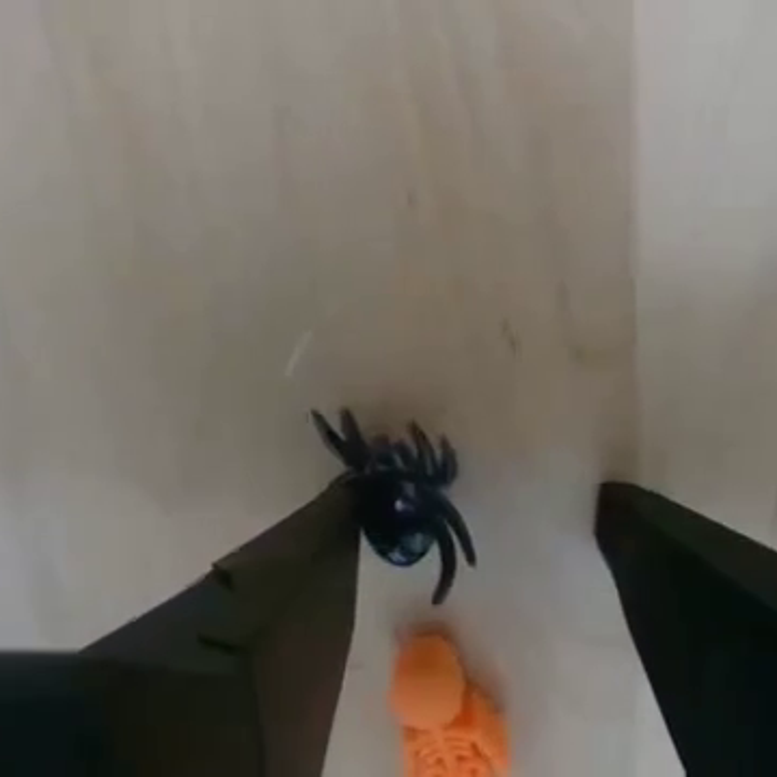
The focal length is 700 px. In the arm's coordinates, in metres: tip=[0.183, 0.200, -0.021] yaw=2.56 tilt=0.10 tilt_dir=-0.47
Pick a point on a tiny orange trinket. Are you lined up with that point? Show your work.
Tiny orange trinket: pixel (445, 709)
Spot straight below the gripper: (484, 494)
Error right in the image ≈ -0.005 m
Error up in the image ≈ -0.033 m
Image right, in the arm's axes = (cos(yaw), sin(yaw)) = (cos(2.56), sin(2.56)) = (-0.836, 0.549)
Image up, in the arm's axes = (-sin(yaw), cos(yaw)) = (-0.549, -0.836)
Move = error right · image right + error up · image up = -0.005 · (-0.836, 0.549) + (-0.033) · (-0.549, -0.836) = (0.022, 0.025) m
New position = tip + move = (0.183, 0.200) + (0.022, 0.025) = (0.205, 0.225) m
Length of the move = √(0.022² + 0.025²) = 0.033 m
Lined up (within 0.02 m)? 0.033 ≥ 0.02, so no
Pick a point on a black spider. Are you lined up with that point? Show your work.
Black spider: pixel (402, 495)
Spot straight below the gripper: (484, 494)
Error right in the image ≈ -0.011 m
Error up in the image ≈ 0.005 m
Image right, in the arm's axes = (cos(yaw), sin(yaw)) = (cos(2.56), sin(2.56)) = (-0.836, 0.549)
Image up, in the arm's axes = (-sin(yaw), cos(yaw)) = (-0.549, -0.836)
Move = error right · image right + error up · image up = -0.011 · (-0.836, 0.549) + 0.005 · (-0.549, -0.836) = (0.006, -0.010) m
New position = tip + move = (0.183, 0.200) + (0.006, -0.010) = (0.189, 0.190) m
Length of the move = √(0.006² + (-0.010)²) = 0.012 m
Lined up (within 0.02 m)? 0.012 < 0.02, so yes
